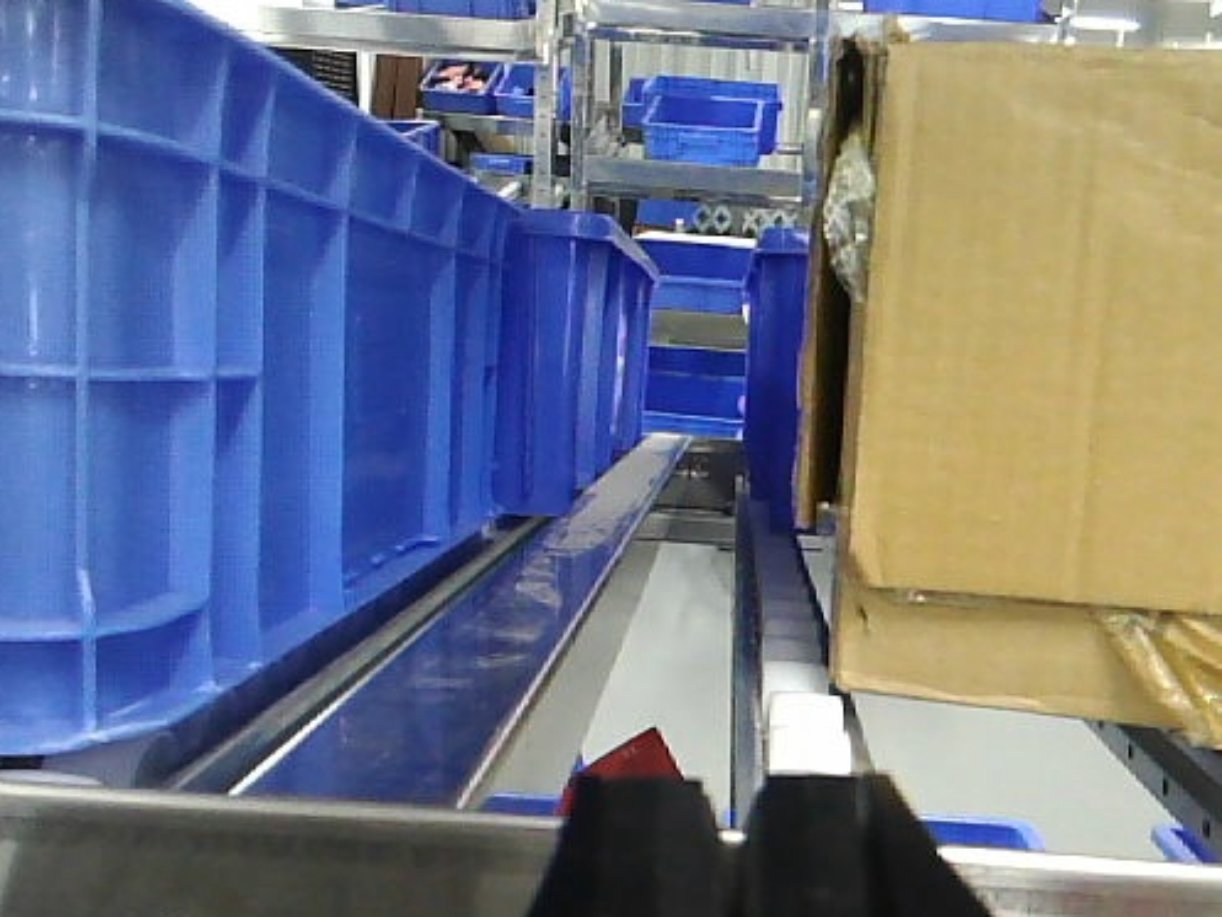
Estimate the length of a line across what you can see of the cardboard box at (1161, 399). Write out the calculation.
Real span ≈ 18.6 cm
Edge pixels: (1153, 725), (1170, 51)
Span in pixels = √((1170 - 1153)² + (725 - 51)²) = 674 px
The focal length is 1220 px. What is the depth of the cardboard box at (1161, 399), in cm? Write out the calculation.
Distance from the camera = focal length · real span / span in pixels = 1220 · 18.6 / 674 = 33.7 cm
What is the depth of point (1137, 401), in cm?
34.4
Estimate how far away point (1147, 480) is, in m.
0.346
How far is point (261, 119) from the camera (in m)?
0.304
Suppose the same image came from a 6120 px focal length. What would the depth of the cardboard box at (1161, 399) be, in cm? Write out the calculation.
Distance from the camera = focal length · real span / span in pixels = 6120 · 18.6 / 674 = 168.9 cm
